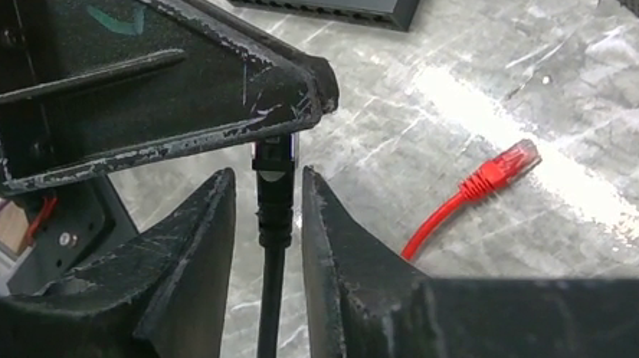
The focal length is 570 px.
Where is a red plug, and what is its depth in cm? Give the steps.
Location: (523, 157)
Edge pixels: (409, 240), (534, 146)
Span in pixels = √((534 − 409)² + (240 − 146)²) = 156 px
Actual span ≈ 8.1 cm
Distance from the camera = focal length × actual span ÷ span in pixels = 570 × 8.1 ÷ 156 = 29.6 cm
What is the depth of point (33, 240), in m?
0.47
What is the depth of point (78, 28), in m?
0.15
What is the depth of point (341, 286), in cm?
7.5
